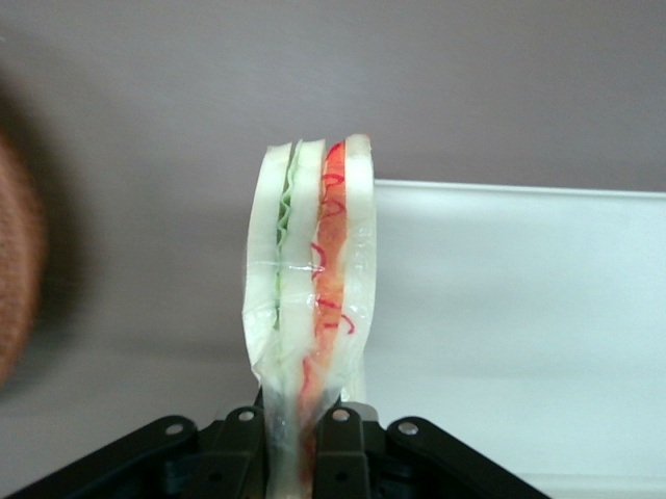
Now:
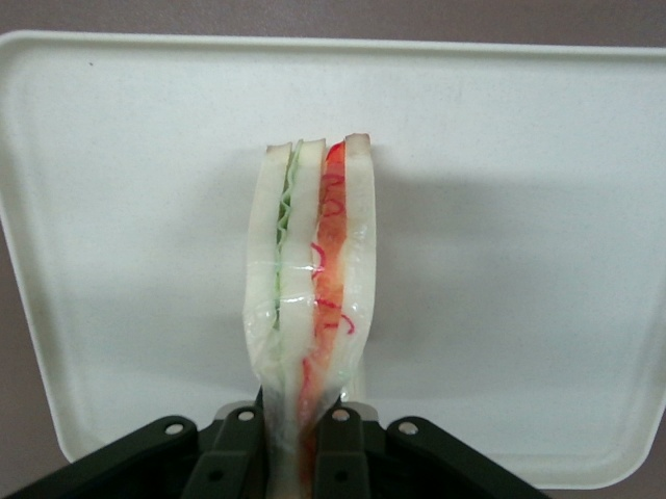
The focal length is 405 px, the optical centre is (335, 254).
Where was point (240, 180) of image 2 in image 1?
[474, 271]
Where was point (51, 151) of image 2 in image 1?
hidden
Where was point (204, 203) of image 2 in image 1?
[446, 286]
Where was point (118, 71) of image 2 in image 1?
[405, 198]
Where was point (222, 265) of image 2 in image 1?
[449, 330]
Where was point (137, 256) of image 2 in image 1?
[390, 323]
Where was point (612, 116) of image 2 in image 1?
out of view
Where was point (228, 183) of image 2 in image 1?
[465, 273]
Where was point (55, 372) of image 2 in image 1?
hidden
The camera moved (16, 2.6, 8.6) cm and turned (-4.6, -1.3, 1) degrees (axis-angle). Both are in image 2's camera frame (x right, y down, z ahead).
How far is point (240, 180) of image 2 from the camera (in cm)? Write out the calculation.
In image 1: (474, 271)
Lens distortion: small
Corrected for the turn = (474, 271) rotated by (4.6, 1.3, -1) degrees = (484, 236)
Disparity in x = 484 - 240 = 244 px
Pixels from centre = 484 - 335 = 149 px
Depth = (focal length × move right - pixels from centre × move ahead) / disparity = (405 × 16 - 149 × 8.6) / 244 = (6480 - 1281.4) / 244 = 5198.6 / 244 = 21.3 cm
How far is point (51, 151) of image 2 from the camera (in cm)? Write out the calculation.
In image 1: hidden, so can't triangulate
Depth ≈ 20.6 cm
